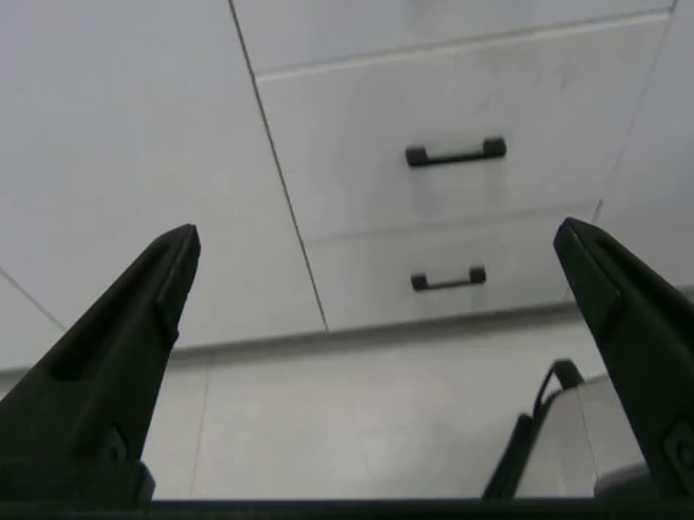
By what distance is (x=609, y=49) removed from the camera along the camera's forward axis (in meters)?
0.43

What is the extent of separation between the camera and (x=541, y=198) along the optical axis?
557mm

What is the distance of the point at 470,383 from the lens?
0.76m

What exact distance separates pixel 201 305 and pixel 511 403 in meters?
0.50

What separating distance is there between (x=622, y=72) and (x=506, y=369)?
484 mm

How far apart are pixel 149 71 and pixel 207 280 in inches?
10.96

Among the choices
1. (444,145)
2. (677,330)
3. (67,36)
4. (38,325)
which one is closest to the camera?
(677,330)

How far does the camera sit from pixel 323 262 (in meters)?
0.60

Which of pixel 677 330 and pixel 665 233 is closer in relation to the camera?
pixel 677 330

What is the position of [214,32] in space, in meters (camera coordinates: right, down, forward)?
(-0.109, -0.186, 0.386)

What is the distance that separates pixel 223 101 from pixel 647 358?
16.30 inches

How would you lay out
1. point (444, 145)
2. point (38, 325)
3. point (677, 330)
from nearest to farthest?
point (677, 330), point (444, 145), point (38, 325)

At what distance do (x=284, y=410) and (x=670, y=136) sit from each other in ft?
2.12

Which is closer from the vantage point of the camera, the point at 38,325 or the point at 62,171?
the point at 62,171

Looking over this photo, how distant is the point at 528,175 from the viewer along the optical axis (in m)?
0.53

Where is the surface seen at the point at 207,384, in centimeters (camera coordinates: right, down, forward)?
(-24.1, 21.5, 80.4)

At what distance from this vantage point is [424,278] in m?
0.64

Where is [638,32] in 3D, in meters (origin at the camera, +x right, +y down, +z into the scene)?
(0.260, -0.203, 0.420)

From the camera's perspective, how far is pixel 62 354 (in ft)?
0.27

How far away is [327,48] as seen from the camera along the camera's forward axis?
1.329 ft

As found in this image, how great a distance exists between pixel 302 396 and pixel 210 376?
0.555 ft

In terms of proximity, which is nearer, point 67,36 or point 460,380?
point 67,36

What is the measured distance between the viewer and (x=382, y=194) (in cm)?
53.0
